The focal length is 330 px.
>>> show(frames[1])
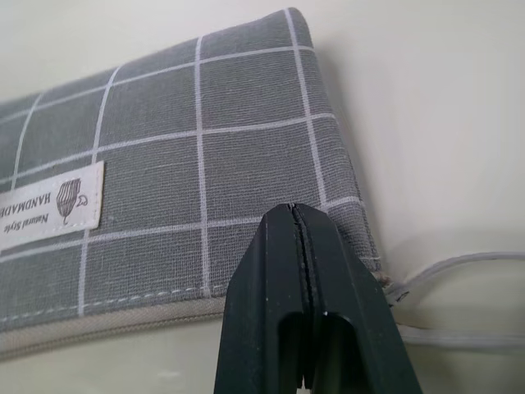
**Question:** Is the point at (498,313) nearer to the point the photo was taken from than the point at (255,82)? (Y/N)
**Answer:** Y

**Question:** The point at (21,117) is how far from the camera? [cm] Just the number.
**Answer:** 14.7

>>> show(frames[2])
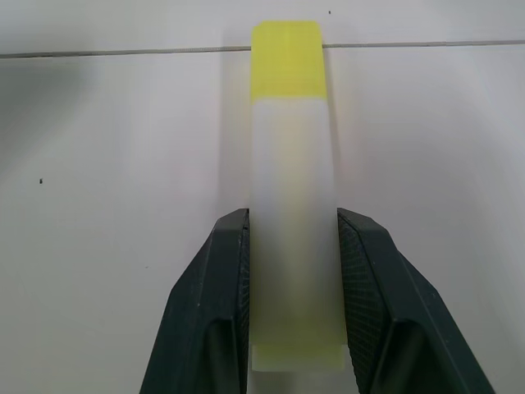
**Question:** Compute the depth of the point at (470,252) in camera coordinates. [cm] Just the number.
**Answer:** 9.8

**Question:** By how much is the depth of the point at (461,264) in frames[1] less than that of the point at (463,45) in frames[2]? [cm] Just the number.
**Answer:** 4.5

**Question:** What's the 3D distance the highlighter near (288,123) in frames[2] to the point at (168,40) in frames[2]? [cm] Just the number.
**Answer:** 7.6

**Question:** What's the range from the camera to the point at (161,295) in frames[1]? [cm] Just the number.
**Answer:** 9.5

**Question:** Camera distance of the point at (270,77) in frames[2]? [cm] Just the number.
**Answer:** 10.4

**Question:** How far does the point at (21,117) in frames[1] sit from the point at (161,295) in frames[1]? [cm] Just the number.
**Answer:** 11.6

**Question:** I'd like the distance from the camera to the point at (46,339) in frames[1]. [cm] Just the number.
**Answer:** 10.3

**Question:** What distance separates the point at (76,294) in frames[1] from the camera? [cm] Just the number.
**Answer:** 10.0

